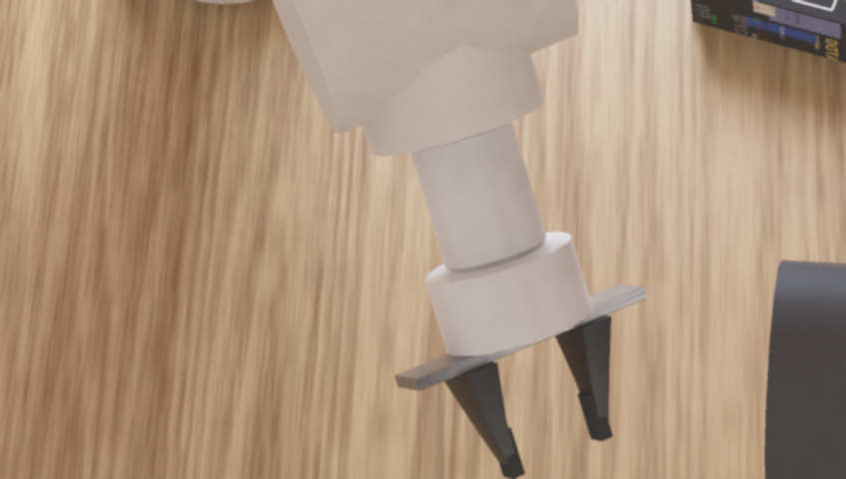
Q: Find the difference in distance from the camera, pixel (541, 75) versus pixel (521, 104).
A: roughly 1.4 ft
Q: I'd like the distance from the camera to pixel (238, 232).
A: roughly 5.5 ft
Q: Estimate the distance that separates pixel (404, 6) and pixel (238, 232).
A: roughly 1.5 ft
